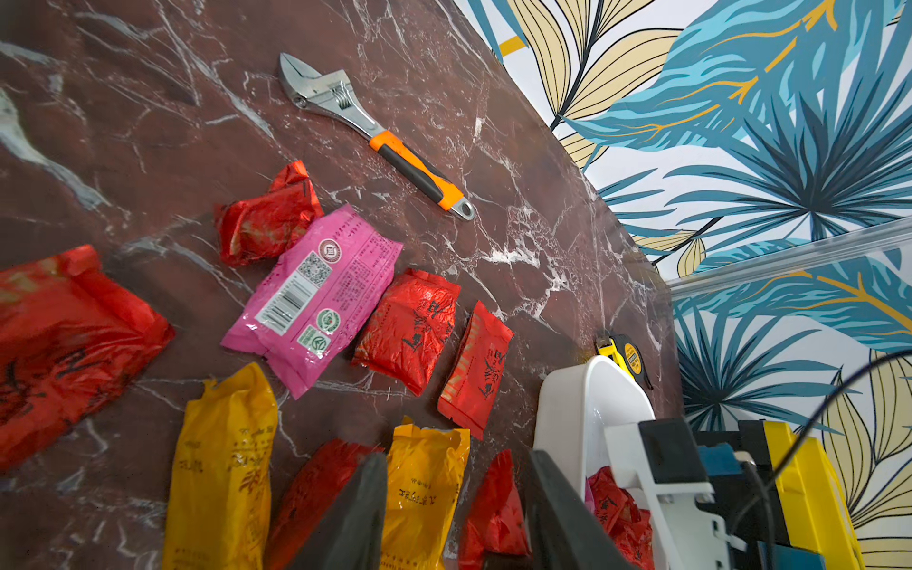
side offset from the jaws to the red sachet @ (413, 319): 29 mm left
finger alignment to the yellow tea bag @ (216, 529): 90 mm left, 44 mm down
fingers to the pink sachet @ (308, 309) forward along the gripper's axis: 99 mm
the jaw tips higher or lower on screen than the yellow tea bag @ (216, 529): Higher
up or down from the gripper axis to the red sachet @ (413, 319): Down
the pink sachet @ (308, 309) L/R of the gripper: Left
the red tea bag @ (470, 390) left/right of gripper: Right
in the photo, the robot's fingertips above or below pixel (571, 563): Above
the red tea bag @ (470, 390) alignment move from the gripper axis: 14 mm right, 113 mm down
